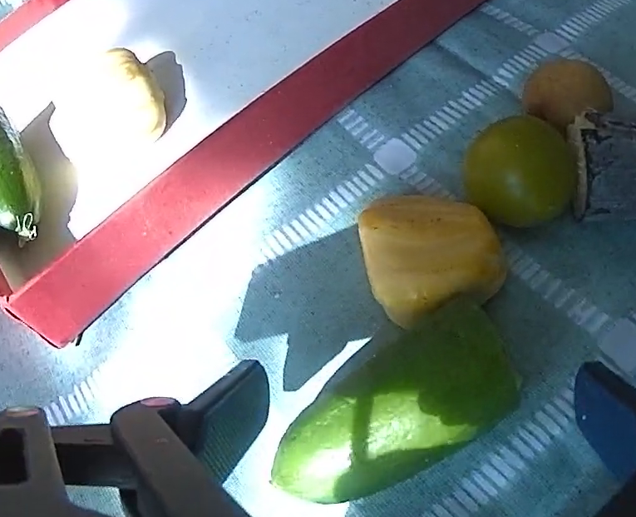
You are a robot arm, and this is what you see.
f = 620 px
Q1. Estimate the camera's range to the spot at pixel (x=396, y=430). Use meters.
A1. 0.137 meters

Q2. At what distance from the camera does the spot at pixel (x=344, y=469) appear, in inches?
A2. 5.5 inches

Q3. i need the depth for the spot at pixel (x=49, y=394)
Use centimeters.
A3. 20.0 centimeters

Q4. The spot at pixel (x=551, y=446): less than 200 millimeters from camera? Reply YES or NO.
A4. YES

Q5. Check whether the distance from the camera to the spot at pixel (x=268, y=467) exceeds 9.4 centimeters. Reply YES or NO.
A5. YES

